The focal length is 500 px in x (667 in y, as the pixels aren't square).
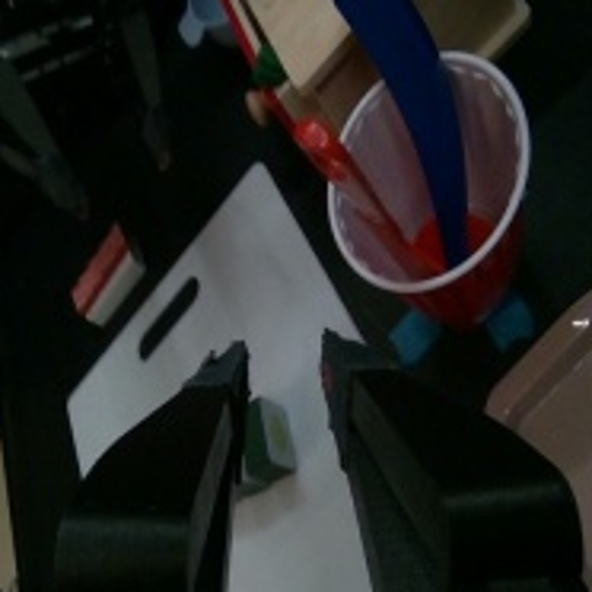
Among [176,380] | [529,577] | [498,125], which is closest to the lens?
[529,577]

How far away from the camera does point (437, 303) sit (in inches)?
10.53

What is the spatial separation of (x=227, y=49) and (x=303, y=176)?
0.626ft

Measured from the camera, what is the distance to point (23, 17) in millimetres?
315

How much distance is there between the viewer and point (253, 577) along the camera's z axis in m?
0.35

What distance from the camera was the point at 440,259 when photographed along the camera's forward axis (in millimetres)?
312

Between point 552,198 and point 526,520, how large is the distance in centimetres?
30.3

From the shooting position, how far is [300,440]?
0.37 m

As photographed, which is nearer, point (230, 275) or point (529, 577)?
point (529, 577)

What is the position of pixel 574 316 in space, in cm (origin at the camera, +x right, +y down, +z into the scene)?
(16.1, 0.9, 30.0)

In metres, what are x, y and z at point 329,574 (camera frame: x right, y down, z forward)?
(0.022, 0.137, 0.328)

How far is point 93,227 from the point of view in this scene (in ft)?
1.96

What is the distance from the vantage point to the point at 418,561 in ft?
0.35

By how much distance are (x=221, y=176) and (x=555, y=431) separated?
1.100 ft

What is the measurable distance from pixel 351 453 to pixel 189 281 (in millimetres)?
374

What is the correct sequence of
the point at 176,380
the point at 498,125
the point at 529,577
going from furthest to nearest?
the point at 176,380 > the point at 498,125 > the point at 529,577

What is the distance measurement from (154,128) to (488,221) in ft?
0.70

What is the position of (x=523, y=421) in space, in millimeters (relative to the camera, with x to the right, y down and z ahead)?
(135, 56, 307)

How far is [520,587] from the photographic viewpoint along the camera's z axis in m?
0.07

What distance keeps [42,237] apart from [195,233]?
0.979ft

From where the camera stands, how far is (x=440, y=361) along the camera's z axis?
0.34 m

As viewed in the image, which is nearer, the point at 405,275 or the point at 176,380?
the point at 405,275

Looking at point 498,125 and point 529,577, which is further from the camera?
point 498,125
